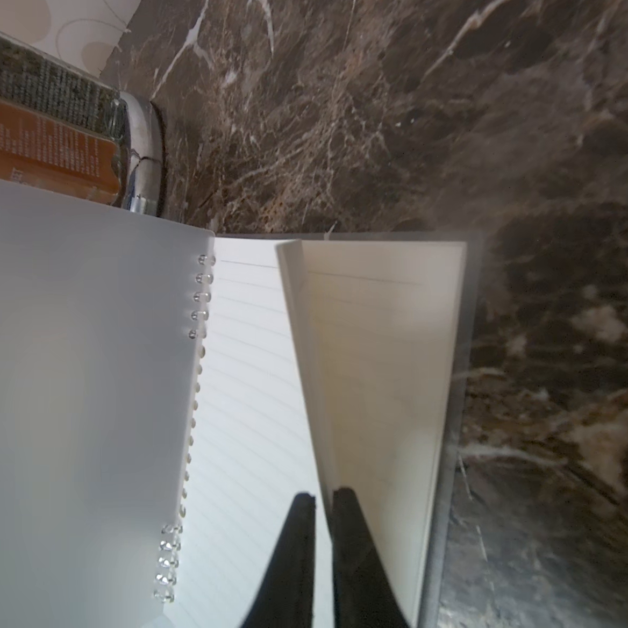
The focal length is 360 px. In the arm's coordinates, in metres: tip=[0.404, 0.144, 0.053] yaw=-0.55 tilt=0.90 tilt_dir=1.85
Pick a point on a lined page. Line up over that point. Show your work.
Lined page: at (251, 468)
Going straight down, the gripper lands at: (401, 471)
Gap right in the image ≈ -0.077 m
Gap up in the image ≈ -0.014 m
Image right, in the arm's axes = (cos(yaw), sin(yaw)) = (cos(-0.55), sin(-0.55)) = (0.853, -0.523)
Image up, in the arm's axes = (-sin(yaw), cos(yaw)) = (0.523, 0.853)
Move = gap right × image right + gap up × image up = -0.077 × (0.853, -0.523) + (-0.014) × (0.523, 0.853) = (-0.073, 0.028) m
Target = tip + move = (0.404, 0.144) + (-0.073, 0.028) = (0.331, 0.172) m
Distance to move = √((-0.073)² + 0.028²) = 0.078 m
Lined up before moving (within 0.02 m)? 0.078 ≥ 0.02, so no
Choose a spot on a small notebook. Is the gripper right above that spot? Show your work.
Small notebook: at (143, 376)
Going straight down, the gripper lands at: (401, 471)
Gap right in the image ≈ -0.119 m
Gap up in the image ≈ 0.024 m
Image right, in the arm's axes = (cos(yaw), sin(yaw)) = (cos(-0.55), sin(-0.55)) = (0.853, -0.523)
Image up, in the arm's axes = (-sin(yaw), cos(yaw)) = (0.523, 0.853)
Move = gap right × image right + gap up × image up = -0.119 × (0.853, -0.523) + 0.024 × (0.523, 0.853) = (-0.089, 0.083) m
Target = tip + move = (0.404, 0.144) + (-0.089, 0.083) = (0.315, 0.227) m
Distance to move = √((-0.089)² + 0.083²) = 0.122 m
Lined up (within 0.02 m)? 0.122 ≥ 0.02, so no
